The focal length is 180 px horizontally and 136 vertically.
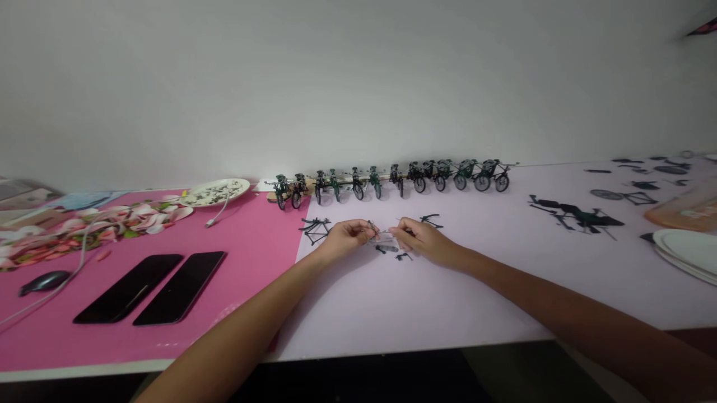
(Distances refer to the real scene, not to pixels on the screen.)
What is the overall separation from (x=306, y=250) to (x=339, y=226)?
0.390ft

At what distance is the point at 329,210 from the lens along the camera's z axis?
1.718 feet

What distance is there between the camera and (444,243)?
307mm

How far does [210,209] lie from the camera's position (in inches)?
22.50

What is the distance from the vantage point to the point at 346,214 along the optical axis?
0.50 metres

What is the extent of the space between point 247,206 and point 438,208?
1.933 ft

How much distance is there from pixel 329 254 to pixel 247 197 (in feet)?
1.56

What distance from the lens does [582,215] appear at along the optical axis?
456 mm

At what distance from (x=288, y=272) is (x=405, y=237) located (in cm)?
21.2

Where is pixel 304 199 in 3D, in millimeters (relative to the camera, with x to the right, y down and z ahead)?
(-174, -13, 584)

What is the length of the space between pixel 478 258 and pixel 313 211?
0.41 metres

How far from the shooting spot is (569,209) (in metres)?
0.48

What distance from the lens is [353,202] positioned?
55.3 centimetres

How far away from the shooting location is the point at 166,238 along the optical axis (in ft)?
1.53

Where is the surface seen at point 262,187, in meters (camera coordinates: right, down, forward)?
(-0.361, -0.076, 0.671)

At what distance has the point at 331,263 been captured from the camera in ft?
1.00

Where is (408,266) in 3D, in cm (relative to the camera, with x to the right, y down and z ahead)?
(9.7, 16.3, 33.3)
